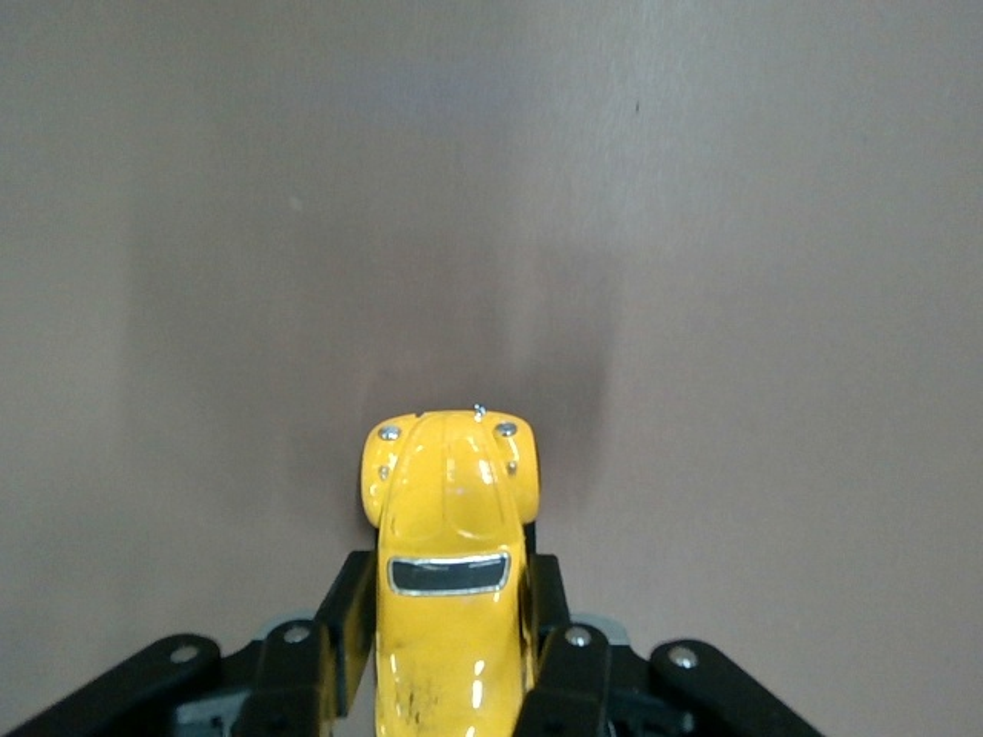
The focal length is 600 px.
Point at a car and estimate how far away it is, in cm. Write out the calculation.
Position in the image: (447, 567)
Endpoints: (378, 571), (526, 571)
Size in pixels = 526 - 378 = 148 px
Actual size ~ 3.5 cm
Depth = focal length * actual size / size in pixels = 600 * 3.5 / 148 = 14.2 cm
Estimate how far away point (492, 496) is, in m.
0.143
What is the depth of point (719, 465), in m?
0.175
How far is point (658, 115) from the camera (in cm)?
17.1
